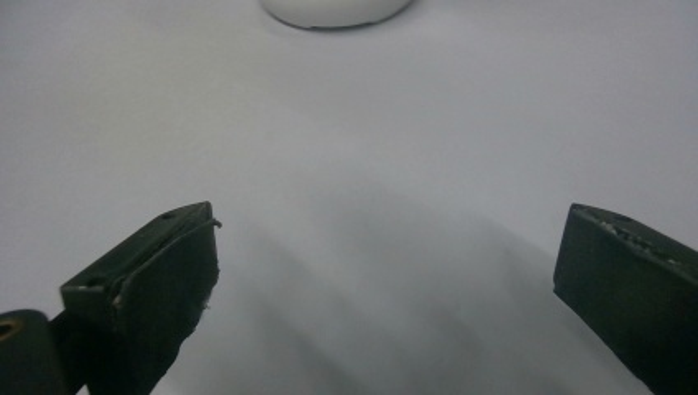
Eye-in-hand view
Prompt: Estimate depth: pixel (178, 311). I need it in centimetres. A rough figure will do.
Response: 7 centimetres.

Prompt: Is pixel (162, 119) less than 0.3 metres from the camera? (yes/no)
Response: Yes.

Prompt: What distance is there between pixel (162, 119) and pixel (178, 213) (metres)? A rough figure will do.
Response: 0.14 metres.

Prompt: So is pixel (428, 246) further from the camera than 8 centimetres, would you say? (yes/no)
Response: Yes.

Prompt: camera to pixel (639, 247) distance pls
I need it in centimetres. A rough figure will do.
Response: 7 centimetres.

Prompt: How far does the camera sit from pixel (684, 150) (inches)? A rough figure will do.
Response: 6 inches.

